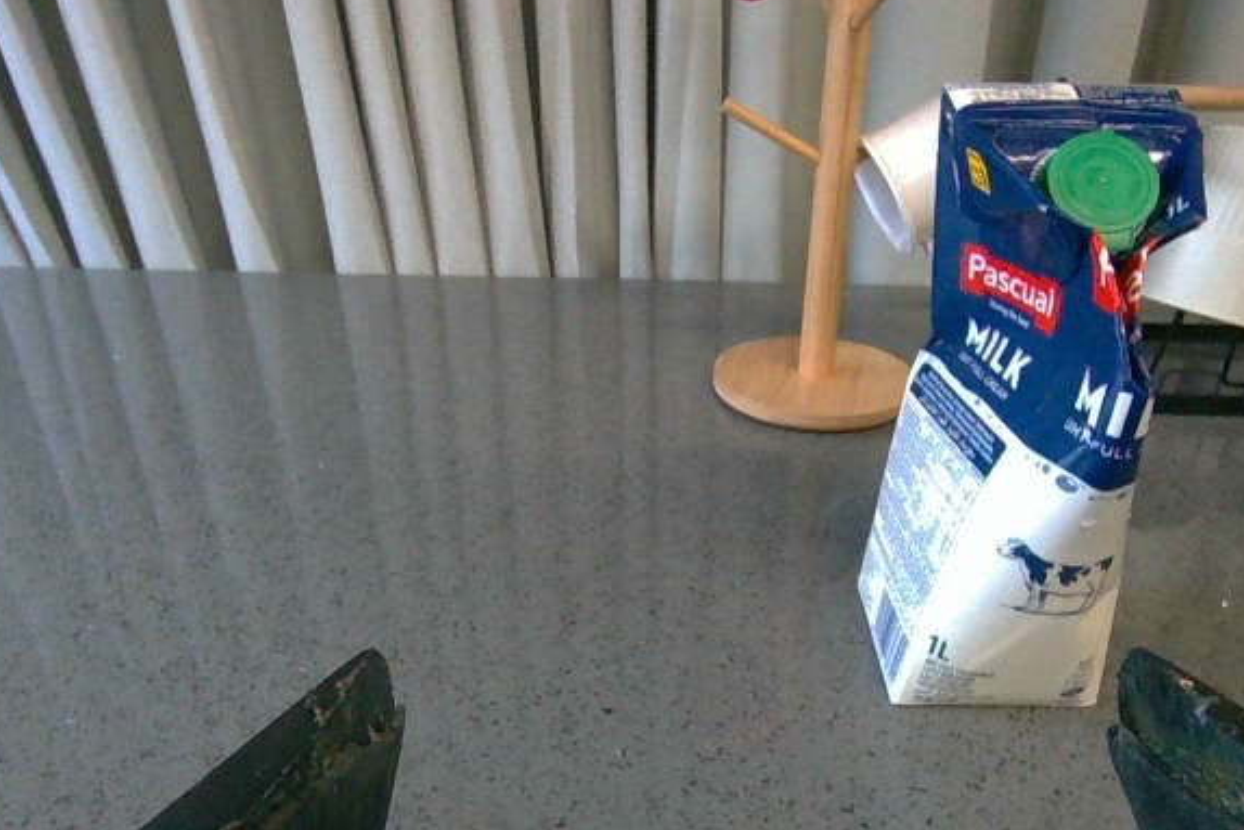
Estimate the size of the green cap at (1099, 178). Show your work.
True span ≈ 2.9 cm
Edge pixels: (1062, 148), (1147, 216)
Apparent span = √((1147 − 1062)² + (216 − 148)²) = 109 px
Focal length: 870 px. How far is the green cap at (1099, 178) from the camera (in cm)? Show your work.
Distance = focal length × true span ÷ apparent span = 870 × 2.9 ÷ 109 = 23.1 cm
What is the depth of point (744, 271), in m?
0.759
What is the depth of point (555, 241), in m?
0.754
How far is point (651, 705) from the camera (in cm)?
30.5
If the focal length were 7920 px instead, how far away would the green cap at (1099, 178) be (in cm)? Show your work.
Distance = focal length × true span ÷ apparent span = 7920 × 2.9 ÷ 109 = 210.7 cm
